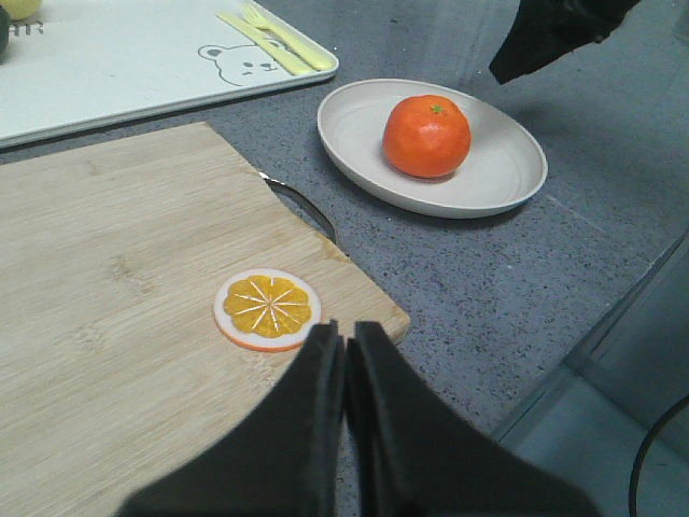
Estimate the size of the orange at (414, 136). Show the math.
Real size ≈ 7.1 cm
Edge pixels: (383, 136), (470, 136)
Size in pixels = 470 - 383 = 87 px
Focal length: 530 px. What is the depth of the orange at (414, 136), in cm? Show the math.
Depth = focal length * real size / size in pixels = 530 * 7.1 / 87 = 43.3 cm
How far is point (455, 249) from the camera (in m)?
0.39
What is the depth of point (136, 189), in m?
0.35
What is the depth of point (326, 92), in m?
0.54
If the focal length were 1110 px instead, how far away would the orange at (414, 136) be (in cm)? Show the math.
Depth = focal length * real size / size in pixels = 1110 * 7.1 / 87 = 90.6 cm
